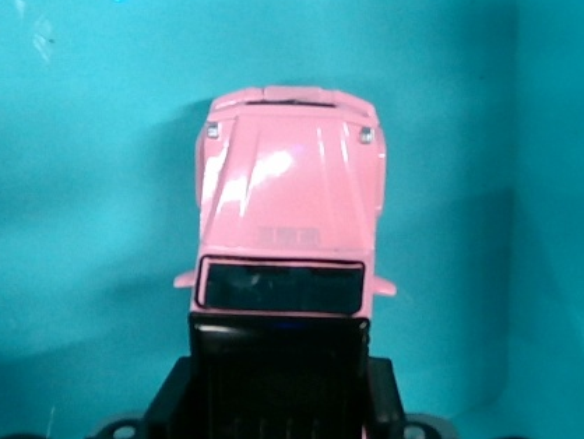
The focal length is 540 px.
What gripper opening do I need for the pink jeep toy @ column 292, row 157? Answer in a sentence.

The span of the pink jeep toy @ column 292, row 157 from edge to edge is 5.1 centimetres.

